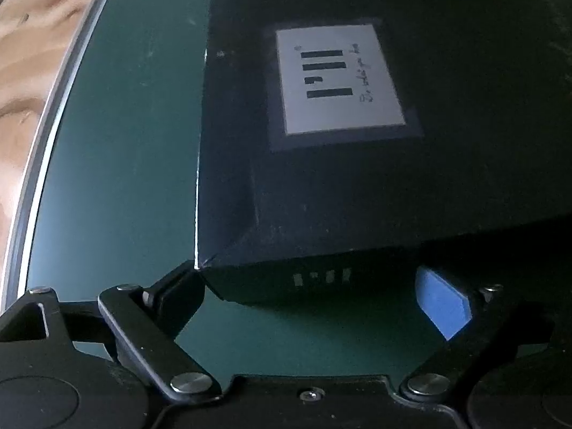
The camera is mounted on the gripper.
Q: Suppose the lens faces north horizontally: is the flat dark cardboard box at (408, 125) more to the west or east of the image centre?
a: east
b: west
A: a
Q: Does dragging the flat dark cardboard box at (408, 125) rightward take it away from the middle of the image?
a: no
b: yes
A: b
